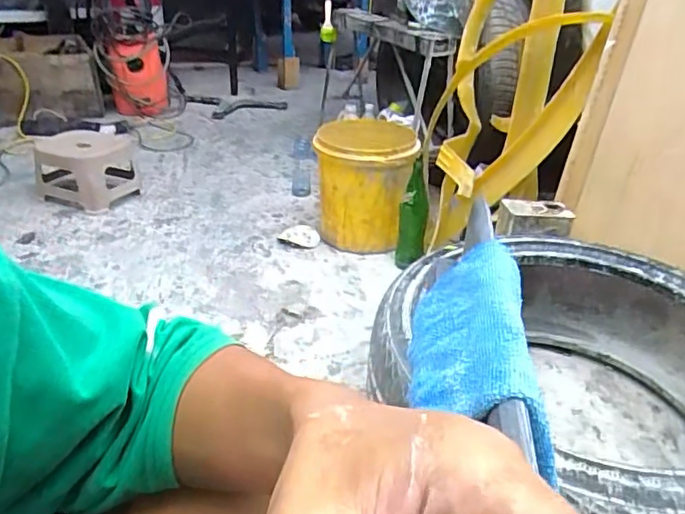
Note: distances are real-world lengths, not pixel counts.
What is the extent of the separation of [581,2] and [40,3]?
7.177 feet

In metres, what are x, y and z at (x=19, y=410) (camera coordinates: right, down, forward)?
(-0.154, 0.073, 0.275)

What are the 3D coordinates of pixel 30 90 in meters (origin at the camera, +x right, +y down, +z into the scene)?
(-1.191, -0.637, 2.162)

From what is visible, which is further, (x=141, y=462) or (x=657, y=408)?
(x=657, y=408)

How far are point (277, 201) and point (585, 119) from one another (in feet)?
3.079

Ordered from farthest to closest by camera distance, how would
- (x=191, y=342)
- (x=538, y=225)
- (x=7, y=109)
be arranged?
(x=7, y=109) > (x=538, y=225) > (x=191, y=342)

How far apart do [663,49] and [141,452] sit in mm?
1269

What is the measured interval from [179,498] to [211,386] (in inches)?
3.93

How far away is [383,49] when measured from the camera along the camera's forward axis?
1.829m

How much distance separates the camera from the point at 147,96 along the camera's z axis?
93.23 inches

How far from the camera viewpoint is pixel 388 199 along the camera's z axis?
1.440m

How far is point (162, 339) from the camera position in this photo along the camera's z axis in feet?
1.176

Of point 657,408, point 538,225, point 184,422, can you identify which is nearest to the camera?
point 184,422

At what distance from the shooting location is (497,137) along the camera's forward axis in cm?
157.5

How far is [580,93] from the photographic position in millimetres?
1280

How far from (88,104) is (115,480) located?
2270mm

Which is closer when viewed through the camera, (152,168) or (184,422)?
(184,422)

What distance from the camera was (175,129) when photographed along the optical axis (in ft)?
7.648

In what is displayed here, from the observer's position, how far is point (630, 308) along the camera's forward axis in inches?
45.43

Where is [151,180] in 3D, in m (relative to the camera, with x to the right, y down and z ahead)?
(-0.646, -0.260, 1.914)

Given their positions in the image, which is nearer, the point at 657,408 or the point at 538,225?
the point at 657,408

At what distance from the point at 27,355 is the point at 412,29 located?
160.3 centimetres

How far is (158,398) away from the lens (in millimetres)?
330
